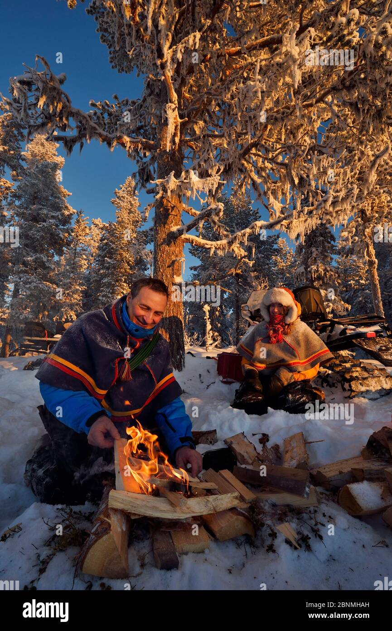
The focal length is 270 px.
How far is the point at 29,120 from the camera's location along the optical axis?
7484 millimetres

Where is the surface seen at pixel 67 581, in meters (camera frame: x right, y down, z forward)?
(-0.76, 1.56, 1.59)

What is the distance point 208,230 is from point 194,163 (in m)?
18.6

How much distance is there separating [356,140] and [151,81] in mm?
6493

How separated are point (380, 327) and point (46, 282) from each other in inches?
823

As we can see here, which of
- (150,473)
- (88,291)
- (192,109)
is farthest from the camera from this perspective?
(88,291)

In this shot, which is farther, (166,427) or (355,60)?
(355,60)

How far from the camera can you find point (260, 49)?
8.05 meters

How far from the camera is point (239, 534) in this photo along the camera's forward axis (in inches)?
78.7

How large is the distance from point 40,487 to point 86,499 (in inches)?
18.1

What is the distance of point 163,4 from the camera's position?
614 centimetres

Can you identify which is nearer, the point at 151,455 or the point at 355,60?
the point at 151,455

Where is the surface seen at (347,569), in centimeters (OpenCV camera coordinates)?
(101, 168, 179)

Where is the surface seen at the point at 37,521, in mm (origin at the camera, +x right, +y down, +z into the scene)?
(-1206, 1571, 2061)

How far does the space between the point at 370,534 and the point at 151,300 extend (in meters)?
2.61

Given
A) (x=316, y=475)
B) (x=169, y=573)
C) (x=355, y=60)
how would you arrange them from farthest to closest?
(x=355, y=60) → (x=316, y=475) → (x=169, y=573)

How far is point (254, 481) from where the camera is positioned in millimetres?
2678

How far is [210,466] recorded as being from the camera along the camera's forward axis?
9.80 ft

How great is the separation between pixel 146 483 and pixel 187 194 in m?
6.58

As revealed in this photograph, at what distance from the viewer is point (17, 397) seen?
4758 millimetres

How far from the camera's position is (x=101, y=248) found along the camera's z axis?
23.1 metres

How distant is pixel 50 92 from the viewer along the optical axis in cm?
719

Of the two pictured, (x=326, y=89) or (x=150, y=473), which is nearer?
(x=150, y=473)
